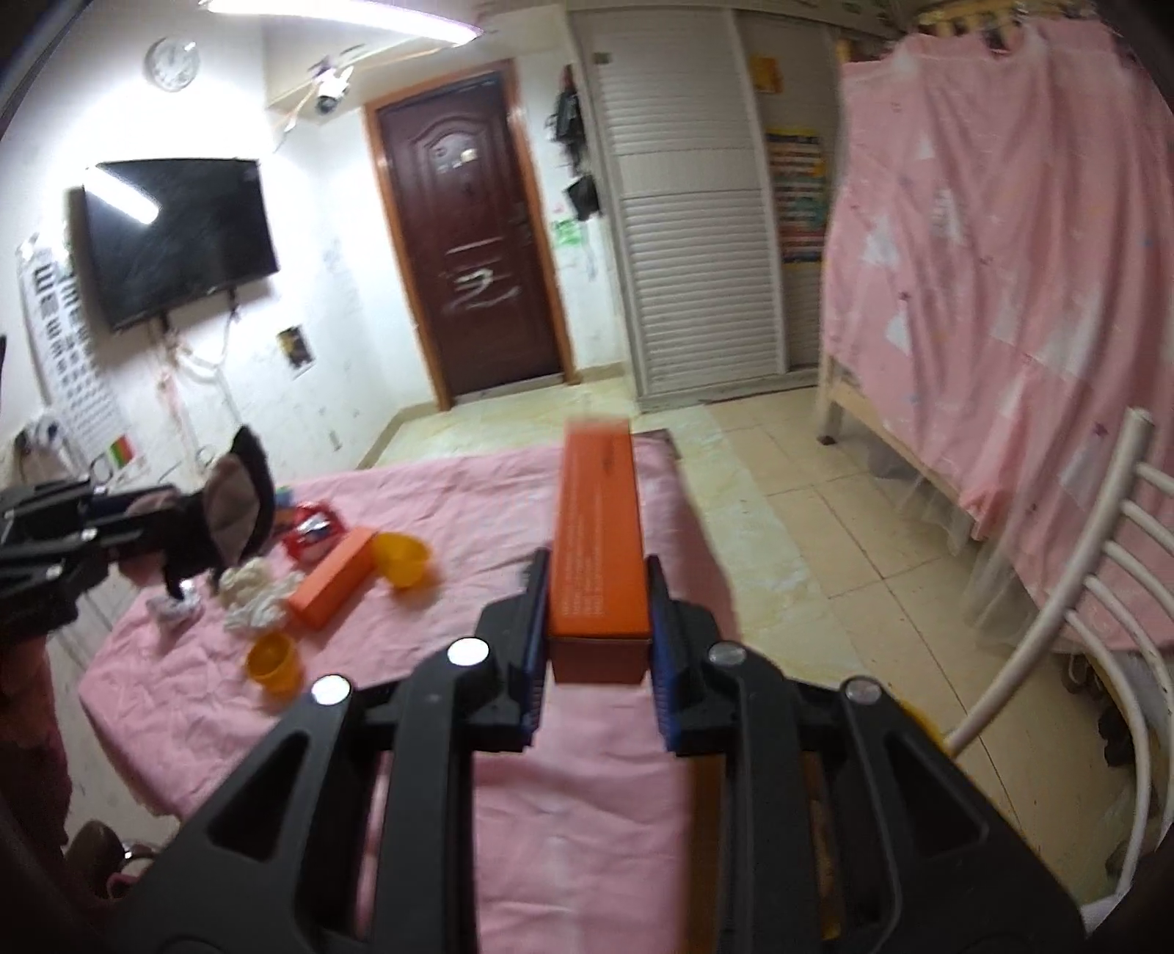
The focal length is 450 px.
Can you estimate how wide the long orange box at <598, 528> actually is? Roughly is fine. Approx. 2 centimeters.
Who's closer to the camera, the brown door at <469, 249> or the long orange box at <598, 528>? The long orange box.
